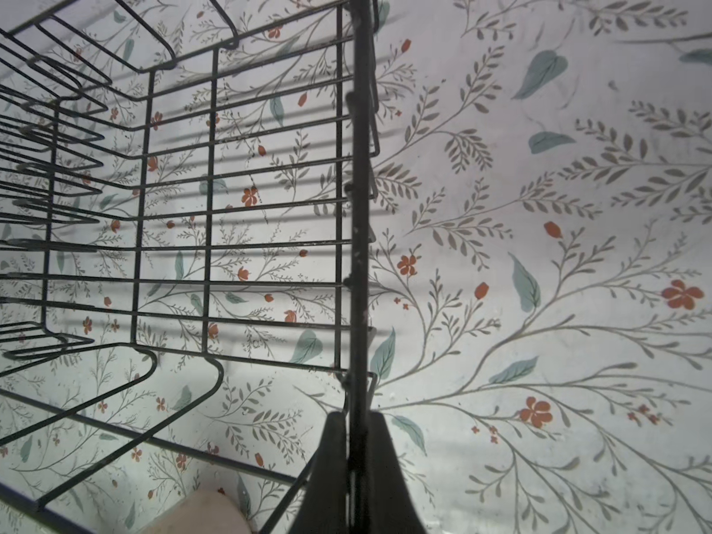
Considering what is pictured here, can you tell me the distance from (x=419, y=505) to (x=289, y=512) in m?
0.10

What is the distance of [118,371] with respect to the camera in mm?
297

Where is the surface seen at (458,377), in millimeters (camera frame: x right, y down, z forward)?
(63, 63, 185)

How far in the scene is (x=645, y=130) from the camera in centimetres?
15.5

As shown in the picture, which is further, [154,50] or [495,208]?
[154,50]

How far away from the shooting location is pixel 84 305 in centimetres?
31.8

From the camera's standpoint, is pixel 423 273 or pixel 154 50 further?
pixel 154 50

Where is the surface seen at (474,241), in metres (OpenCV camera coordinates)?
(0.073, -0.015, 0.184)

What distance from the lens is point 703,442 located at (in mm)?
144

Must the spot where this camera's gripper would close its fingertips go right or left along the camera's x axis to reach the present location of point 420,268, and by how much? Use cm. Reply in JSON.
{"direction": "right", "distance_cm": 4.3}

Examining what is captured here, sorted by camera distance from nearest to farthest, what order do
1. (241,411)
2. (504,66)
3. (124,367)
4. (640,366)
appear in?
(640,366)
(504,66)
(241,411)
(124,367)

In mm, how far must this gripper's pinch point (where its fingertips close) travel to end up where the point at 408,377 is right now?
107

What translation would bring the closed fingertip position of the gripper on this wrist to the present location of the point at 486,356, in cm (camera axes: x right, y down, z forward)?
(7.9, 0.2, 8.4)

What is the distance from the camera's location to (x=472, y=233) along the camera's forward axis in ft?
0.60

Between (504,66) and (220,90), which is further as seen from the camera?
(220,90)

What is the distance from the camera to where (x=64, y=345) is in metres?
0.32

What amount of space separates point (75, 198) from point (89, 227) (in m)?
0.04

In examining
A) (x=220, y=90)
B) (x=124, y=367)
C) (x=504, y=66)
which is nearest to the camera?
(x=504, y=66)

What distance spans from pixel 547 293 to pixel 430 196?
0.09 meters

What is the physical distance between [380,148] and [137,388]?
11.87 inches

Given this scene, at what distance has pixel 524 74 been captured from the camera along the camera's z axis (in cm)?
17.7

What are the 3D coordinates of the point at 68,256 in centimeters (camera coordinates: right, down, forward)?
(-32.2, -1.1, 33.6)

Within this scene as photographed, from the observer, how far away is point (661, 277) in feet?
0.50

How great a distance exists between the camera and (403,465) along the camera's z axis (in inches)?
7.67

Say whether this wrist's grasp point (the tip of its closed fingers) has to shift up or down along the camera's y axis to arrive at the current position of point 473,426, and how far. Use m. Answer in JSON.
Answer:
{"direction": "down", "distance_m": 0.041}

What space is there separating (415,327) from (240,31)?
0.912 feet

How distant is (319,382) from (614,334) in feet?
0.59
